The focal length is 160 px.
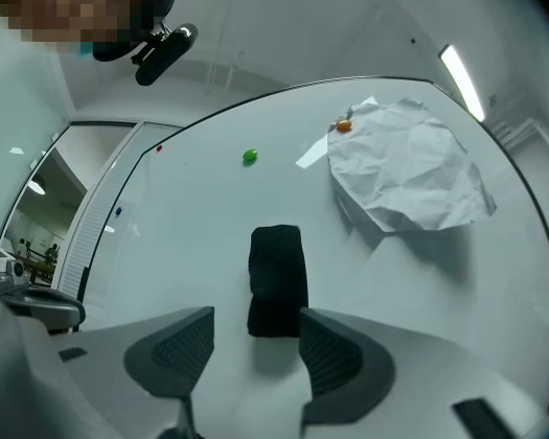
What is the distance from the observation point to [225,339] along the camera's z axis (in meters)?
0.153

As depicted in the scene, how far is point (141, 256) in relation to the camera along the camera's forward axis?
25.8 cm

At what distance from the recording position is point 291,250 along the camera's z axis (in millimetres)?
149

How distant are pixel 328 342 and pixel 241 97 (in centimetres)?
218.5

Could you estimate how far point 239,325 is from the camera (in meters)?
0.158

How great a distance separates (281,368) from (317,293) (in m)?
0.091

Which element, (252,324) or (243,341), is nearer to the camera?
(252,324)

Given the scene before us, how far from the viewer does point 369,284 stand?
0.147 meters

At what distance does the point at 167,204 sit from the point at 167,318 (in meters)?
0.323

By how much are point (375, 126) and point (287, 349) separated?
36.6 centimetres

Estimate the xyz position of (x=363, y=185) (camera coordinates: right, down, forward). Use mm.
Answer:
(117, -45, 196)

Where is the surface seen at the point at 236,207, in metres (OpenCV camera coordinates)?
(-0.059, -0.019, 0.244)

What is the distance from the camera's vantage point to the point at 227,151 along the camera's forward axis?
333mm

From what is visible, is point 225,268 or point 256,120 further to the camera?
point 256,120

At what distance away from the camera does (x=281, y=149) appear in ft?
0.921

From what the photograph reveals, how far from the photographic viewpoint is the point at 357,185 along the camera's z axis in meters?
0.197

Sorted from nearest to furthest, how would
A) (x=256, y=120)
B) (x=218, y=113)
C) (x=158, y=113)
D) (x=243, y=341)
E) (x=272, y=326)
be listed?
(x=272, y=326), (x=243, y=341), (x=256, y=120), (x=218, y=113), (x=158, y=113)

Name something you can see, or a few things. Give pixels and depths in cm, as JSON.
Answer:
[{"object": "eraser", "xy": [276, 280], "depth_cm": 13.5}]
